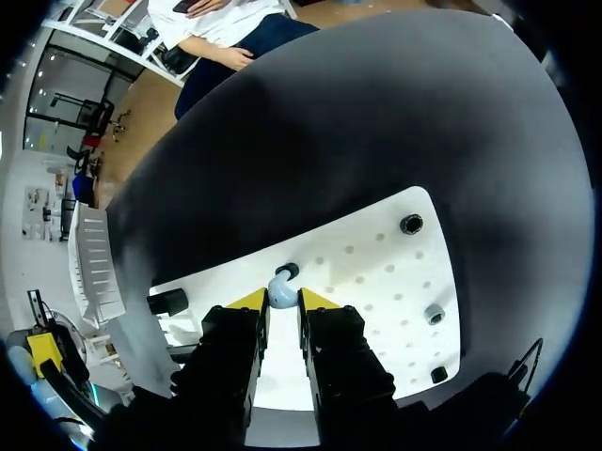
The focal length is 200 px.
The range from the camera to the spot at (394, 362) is 3.9 in.
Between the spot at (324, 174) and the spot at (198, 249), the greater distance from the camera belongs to the spot at (198, 249).
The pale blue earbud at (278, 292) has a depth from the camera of 3.6 in.
